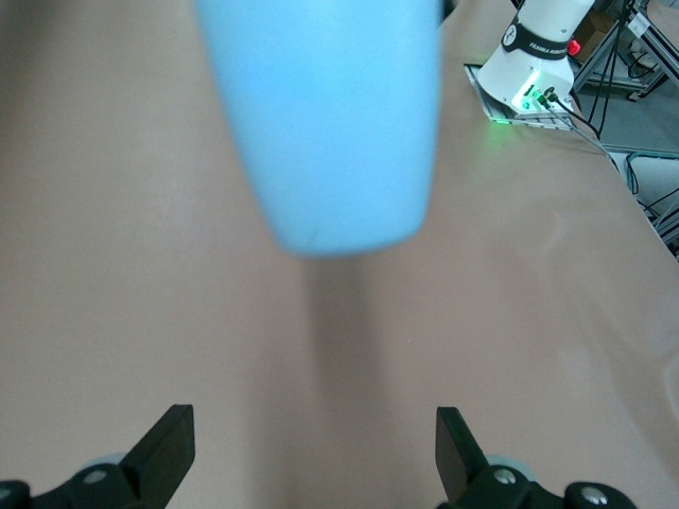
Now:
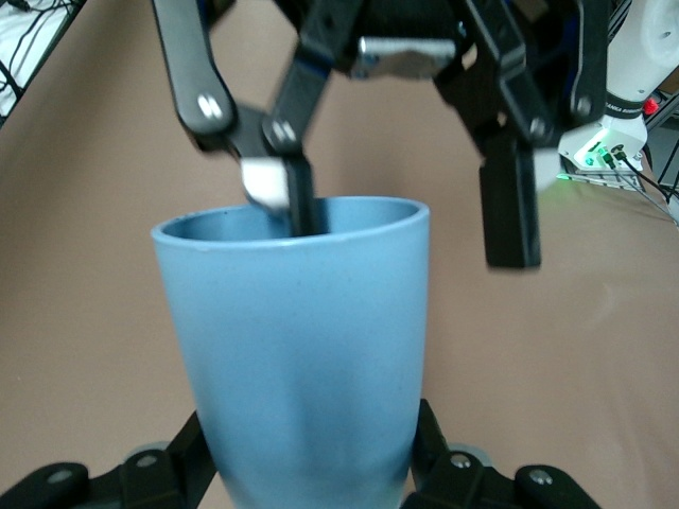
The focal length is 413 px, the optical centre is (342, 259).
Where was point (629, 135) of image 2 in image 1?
[558, 76]
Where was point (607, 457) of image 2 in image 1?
[576, 360]
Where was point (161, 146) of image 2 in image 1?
[101, 114]
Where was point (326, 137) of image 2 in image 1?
hidden
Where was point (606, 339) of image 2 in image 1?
[562, 259]
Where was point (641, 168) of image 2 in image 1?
[572, 109]
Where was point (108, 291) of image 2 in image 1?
[61, 257]
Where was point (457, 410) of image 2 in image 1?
[435, 335]
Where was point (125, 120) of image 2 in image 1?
[57, 90]
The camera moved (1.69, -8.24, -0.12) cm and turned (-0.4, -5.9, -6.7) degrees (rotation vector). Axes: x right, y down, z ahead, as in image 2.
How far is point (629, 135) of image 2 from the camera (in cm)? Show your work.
In image 1: (558, 76)
Lens distortion: small
With the camera's turn undone = (558, 76) rotated by (0.4, 5.9, 6.7) degrees = (638, 91)
Shift in y = 91 - 135 = -44 px
Pixels from centre = 91 - 259 = -168 px
Depth = (focal length * move down - pixels from centre * move ahead) / shift = (413 * (-8.24) - (-168) * (-0.12)) / (-44) = (-3403.12 - 20.16) / (-44) = -3423.28 / (-44) = 77.8 cm
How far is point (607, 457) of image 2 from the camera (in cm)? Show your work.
In image 1: (576, 360)
Lens distortion: small
With the camera's turn undone = (576, 360) rotated by (0.4, 5.9, 6.7) degrees = (621, 394)
Shift in y = 394 - 457 = -63 px
Pixels from centre = 394 - 259 = 135 px
Depth = (focal length * move down - pixels from centre * move ahead) / shift = (413 * (-8.24) - 135 * (-0.12)) / (-63) = (-3403.12 - (-16.2)) / (-63) = -3386.92 / (-63) = 53.8 cm
